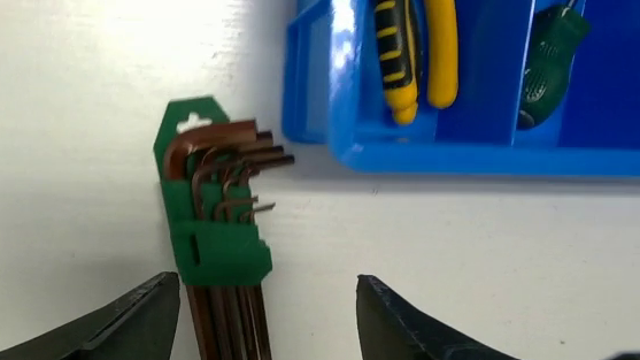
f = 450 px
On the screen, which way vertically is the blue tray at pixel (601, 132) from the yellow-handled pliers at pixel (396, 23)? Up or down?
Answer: down
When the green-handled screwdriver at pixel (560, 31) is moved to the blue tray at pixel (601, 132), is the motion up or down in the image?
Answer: down
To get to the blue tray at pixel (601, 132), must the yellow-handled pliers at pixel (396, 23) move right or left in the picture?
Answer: right
